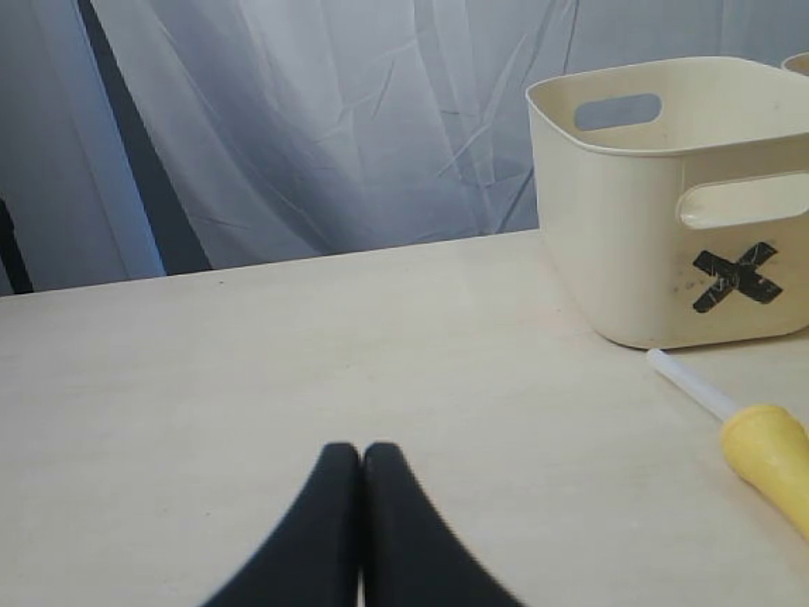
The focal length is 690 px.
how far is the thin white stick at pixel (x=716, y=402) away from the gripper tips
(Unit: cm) The fingertips are 35.9 cm from the thin white stick at pixel (x=716, y=402).
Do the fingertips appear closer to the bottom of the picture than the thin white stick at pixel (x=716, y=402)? Yes.
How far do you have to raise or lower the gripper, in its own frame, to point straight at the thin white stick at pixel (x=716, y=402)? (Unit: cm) The gripper's vertical error to the thin white stick at pixel (x=716, y=402), expressed in its own frame, is 12.5 cm down.
